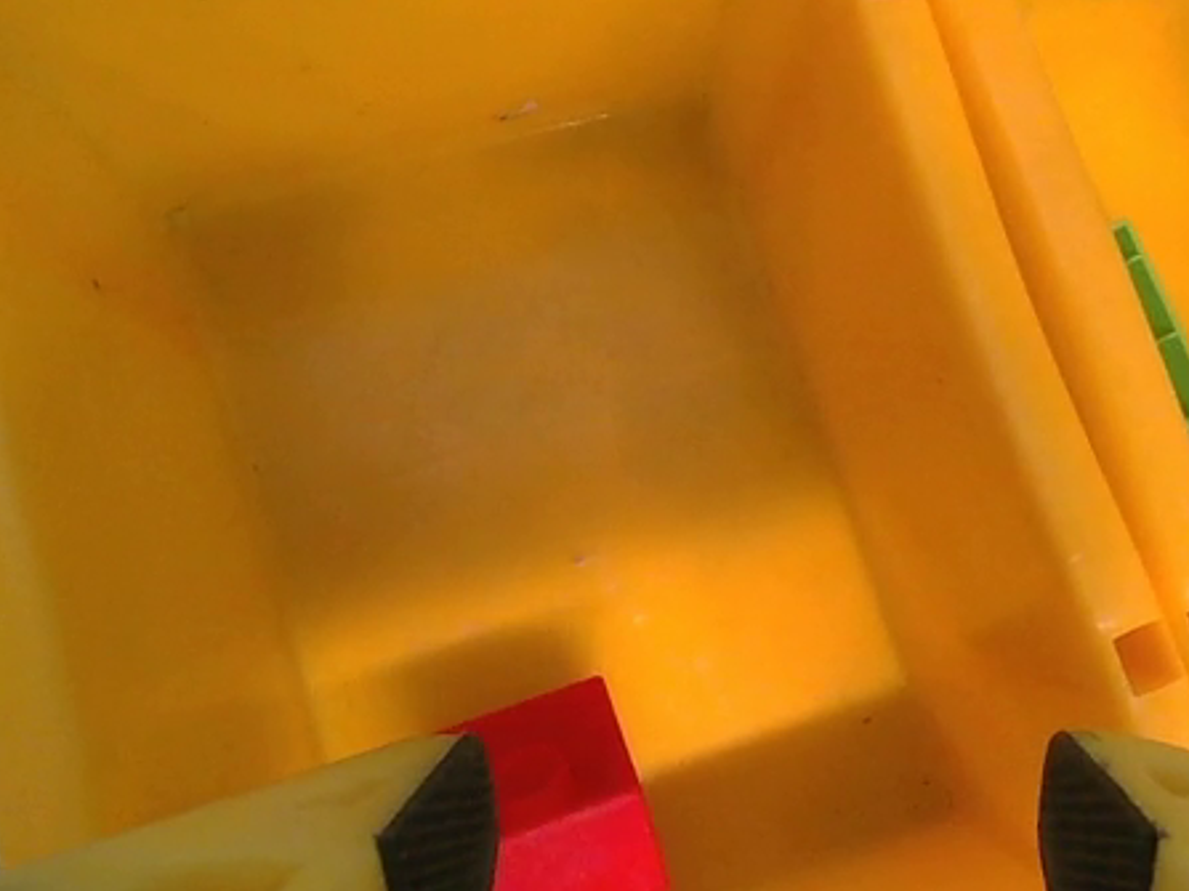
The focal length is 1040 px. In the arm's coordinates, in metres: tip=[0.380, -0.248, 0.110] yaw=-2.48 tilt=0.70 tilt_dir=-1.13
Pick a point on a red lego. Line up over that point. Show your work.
Red lego: at (575, 855)
Spot straight below the gripper: (669, 718)
Gap right in the picture ≈ -0.016 m
Gap up in the picture ≈ -0.016 m
Picture right, in the arm's axes = (cos(yaw), sin(yaw)) = (cos(-2.48), sin(-2.48)) = (-0.789, -0.614)
Picture up, in the arm's axes = (-sin(yaw), cos(yaw)) = (0.614, -0.789)
Move = gap right × picture right + gap up × picture up = -0.016 × (-0.789, -0.614) + (-0.016) × (0.614, -0.789) = (0.003, 0.022) m
Goal = tip + move = (0.380, -0.248) + (0.003, 0.022) = (0.383, -0.226) m
Distance to move = √(0.003² + 0.022²) = 0.022 m
Lined up already (within 0.02 m)? 0.022 ≥ 0.02, so no
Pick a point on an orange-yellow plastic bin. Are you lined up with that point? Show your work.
Orange-yellow plastic bin: at (453, 269)
Spot straight below the gripper: (669, 718)
Gap right in the picture ≈ -0.040 m
Gap up in the picture ≈ 0.079 m
Picture right, in the arm's axes = (cos(yaw), sin(yaw)) = (cos(-2.48), sin(-2.48)) = (-0.789, -0.614)
Picture up, in the arm's axes = (-sin(yaw), cos(yaw)) = (0.614, -0.789)
Move = gap right × picture right + gap up × picture up = -0.040 × (-0.789, -0.614) + 0.079 × (0.614, -0.789) = (0.080, -0.038) m
Goal = tip + move = (0.380, -0.248) + (0.080, -0.038) = (0.460, -0.286) m
Distance to move = √(0.080² + (-0.038)²) = 0.089 m
Lined up (within 0.02 m)? 0.089 ≥ 0.02, so no
